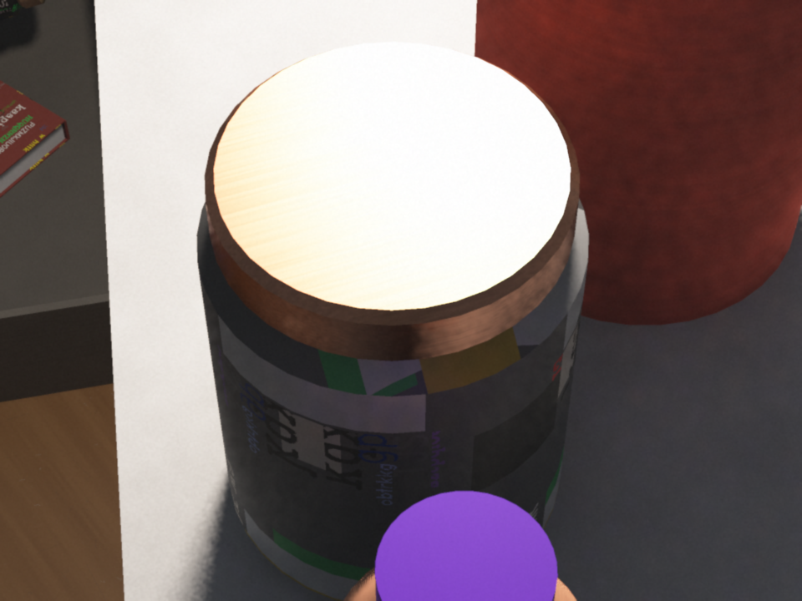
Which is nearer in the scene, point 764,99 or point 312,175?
point 312,175

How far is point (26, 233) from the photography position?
1095mm

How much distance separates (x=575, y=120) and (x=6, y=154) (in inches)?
29.74

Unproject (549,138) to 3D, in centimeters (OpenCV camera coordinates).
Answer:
(2.9, -3.1, 35.2)

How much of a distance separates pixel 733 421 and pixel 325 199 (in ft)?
0.482

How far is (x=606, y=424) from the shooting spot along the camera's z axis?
0.443 m

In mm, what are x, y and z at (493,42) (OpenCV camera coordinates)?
(21, -60, 420)

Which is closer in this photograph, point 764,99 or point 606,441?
point 764,99

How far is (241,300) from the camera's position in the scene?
1.129ft

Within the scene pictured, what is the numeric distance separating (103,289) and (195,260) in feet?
1.992

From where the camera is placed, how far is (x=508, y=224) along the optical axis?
1.111ft

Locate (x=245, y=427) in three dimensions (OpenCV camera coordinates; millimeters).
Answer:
(-32, 26, 374)

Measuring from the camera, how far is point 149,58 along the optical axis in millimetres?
519

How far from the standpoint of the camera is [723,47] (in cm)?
38.4

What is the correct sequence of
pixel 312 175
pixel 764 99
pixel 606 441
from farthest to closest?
pixel 606 441 → pixel 764 99 → pixel 312 175

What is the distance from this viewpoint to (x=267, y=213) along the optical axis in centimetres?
34.0

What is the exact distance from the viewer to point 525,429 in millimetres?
368

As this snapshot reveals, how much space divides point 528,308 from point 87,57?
0.889m

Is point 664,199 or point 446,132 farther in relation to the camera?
point 664,199

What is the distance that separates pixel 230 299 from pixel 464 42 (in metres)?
0.195

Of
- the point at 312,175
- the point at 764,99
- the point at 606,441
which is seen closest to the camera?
the point at 312,175

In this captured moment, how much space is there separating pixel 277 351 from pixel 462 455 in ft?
0.146

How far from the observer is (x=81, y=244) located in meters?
1.090
